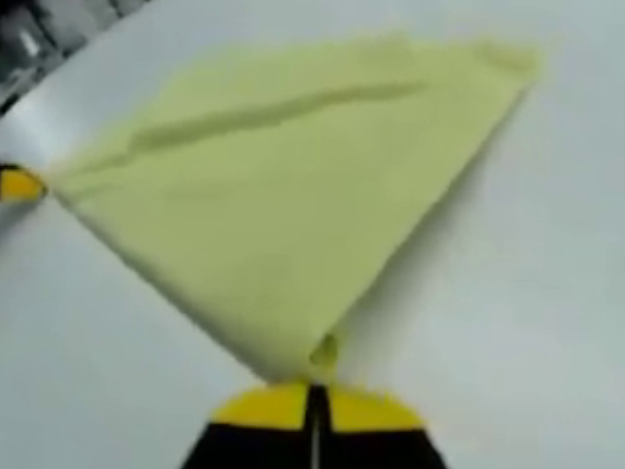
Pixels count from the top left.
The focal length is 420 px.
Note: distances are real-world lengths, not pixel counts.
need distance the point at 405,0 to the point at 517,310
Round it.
That's roughly 32 cm.
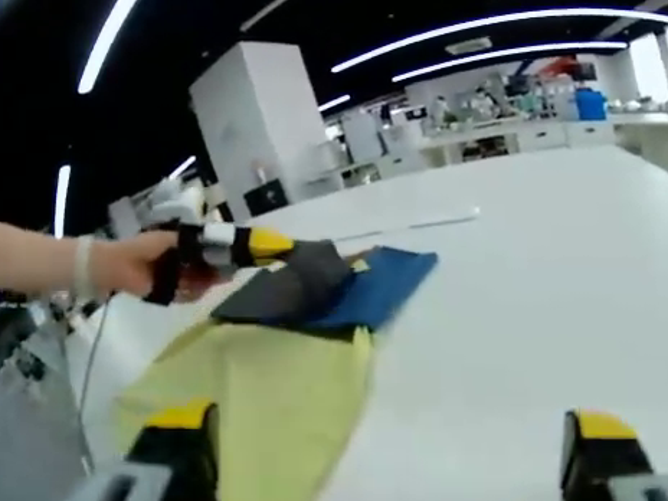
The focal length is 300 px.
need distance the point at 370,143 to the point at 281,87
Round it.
That's roughly 133 cm.
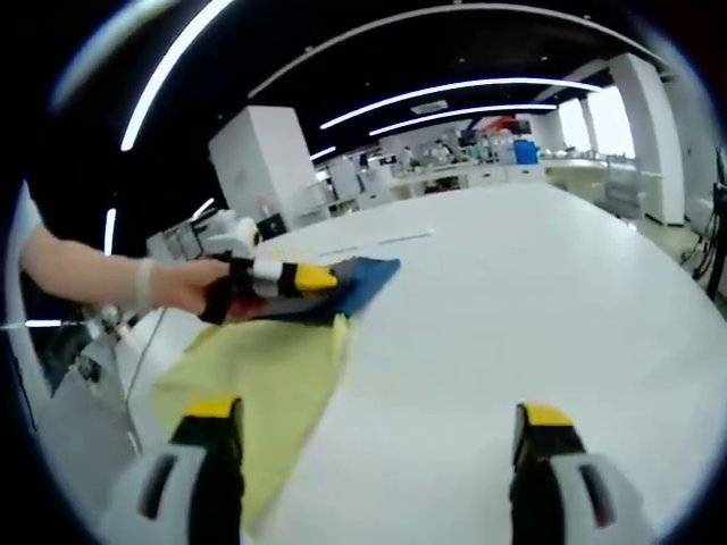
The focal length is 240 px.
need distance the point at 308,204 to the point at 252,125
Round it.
That's roughly 135 cm.
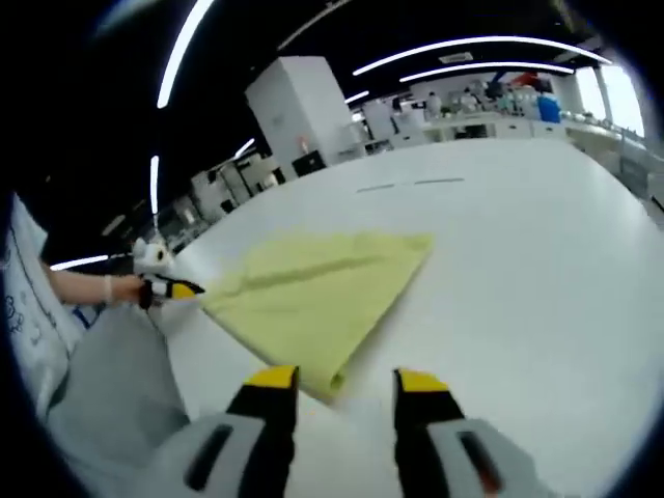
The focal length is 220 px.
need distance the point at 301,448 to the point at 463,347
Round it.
That's roughly 14 cm.
